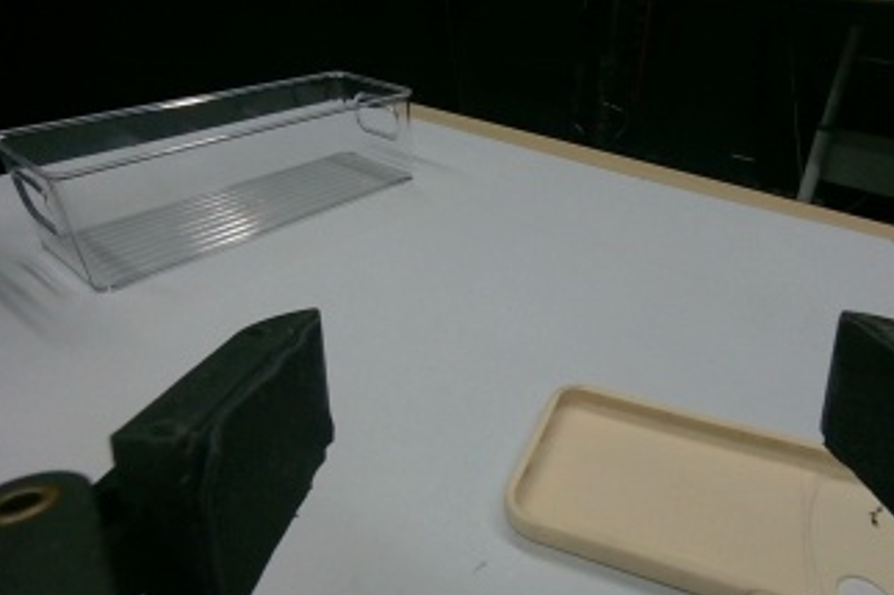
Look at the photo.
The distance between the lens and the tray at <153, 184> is 36 centimetres.
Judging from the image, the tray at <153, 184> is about 26 centimetres long.
